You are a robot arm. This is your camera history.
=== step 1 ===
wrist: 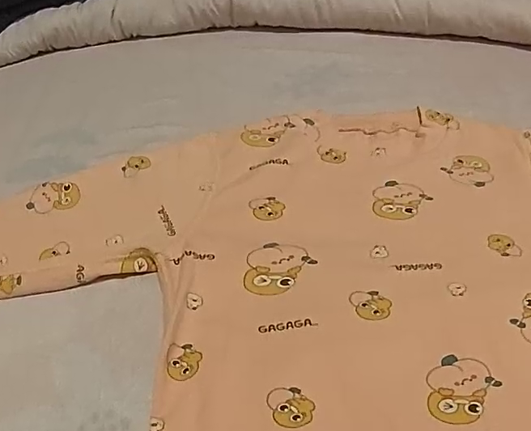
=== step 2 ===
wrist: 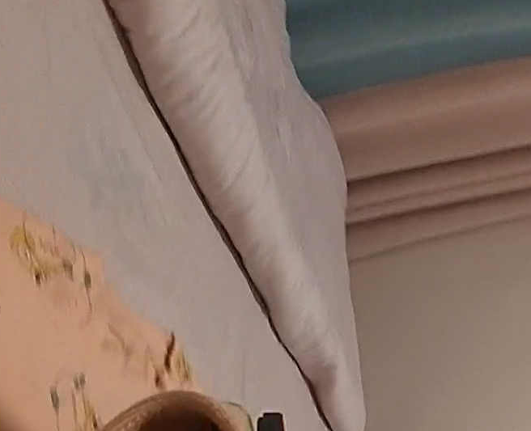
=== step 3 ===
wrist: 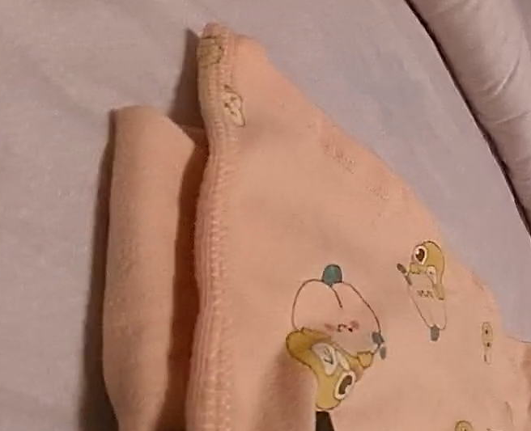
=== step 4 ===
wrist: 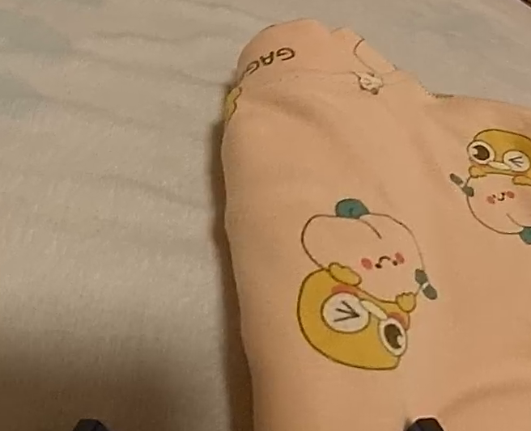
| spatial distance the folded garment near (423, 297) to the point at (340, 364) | 3.2 centimetres |
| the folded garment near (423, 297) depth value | 12.4 centimetres |
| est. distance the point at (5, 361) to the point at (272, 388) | 6.4 centimetres |
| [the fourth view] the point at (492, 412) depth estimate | 11.6 centimetres |
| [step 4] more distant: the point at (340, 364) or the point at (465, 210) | The point at (465, 210) |
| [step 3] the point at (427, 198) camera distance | 25.2 centimetres |
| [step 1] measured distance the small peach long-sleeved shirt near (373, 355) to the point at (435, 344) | 3.6 centimetres |
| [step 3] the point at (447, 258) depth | 22.6 centimetres |
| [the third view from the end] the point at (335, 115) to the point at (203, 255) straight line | 98.0 centimetres |
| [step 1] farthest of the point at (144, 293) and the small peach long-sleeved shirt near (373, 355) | The point at (144, 293) |
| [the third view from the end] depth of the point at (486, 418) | 128.2 centimetres |
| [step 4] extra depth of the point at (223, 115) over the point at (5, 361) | 6.6 centimetres |
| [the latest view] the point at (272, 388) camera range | 10.5 centimetres |
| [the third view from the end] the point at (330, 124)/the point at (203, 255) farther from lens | The point at (330, 124) |
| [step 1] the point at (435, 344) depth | 25.2 centimetres |
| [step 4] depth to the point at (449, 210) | 14.9 centimetres |
